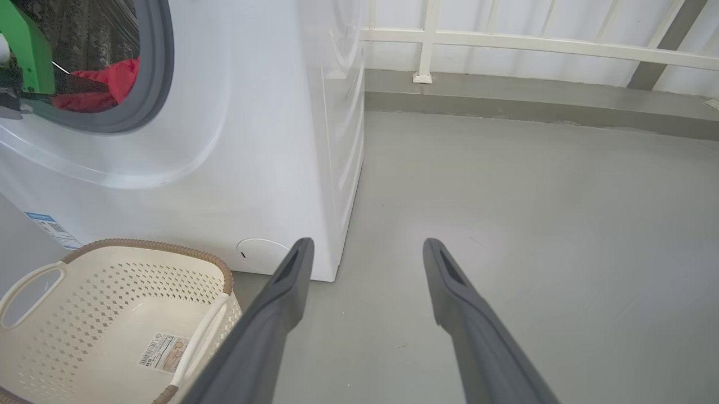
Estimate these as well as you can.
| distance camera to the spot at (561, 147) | 34 in |
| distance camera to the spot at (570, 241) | 23 in |
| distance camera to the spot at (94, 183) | 15 in |
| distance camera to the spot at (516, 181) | 29 in |
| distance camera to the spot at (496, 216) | 26 in |
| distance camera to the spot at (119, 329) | 18 in |
